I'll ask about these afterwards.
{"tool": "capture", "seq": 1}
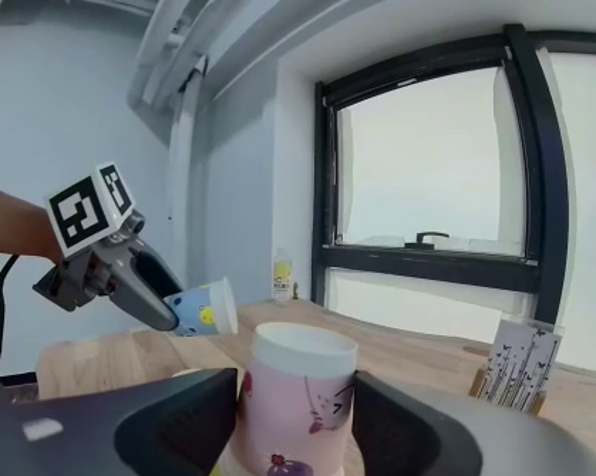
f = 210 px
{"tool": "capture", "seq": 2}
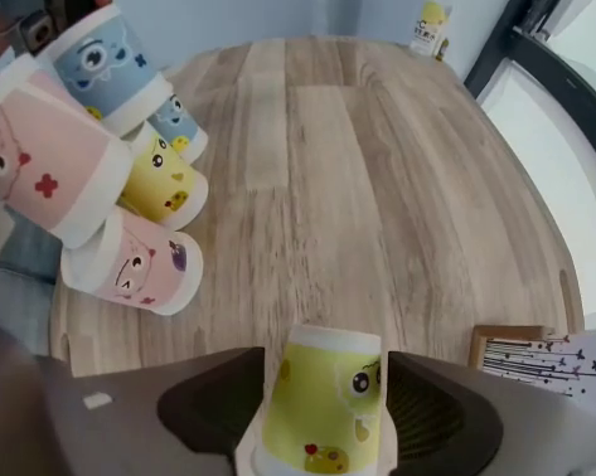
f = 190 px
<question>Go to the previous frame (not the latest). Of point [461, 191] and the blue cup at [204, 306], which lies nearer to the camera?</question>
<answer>The blue cup at [204, 306]</answer>
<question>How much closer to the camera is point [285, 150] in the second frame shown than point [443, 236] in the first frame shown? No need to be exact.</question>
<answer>21 inches</answer>
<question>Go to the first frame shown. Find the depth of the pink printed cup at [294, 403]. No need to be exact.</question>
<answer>3 inches</answer>
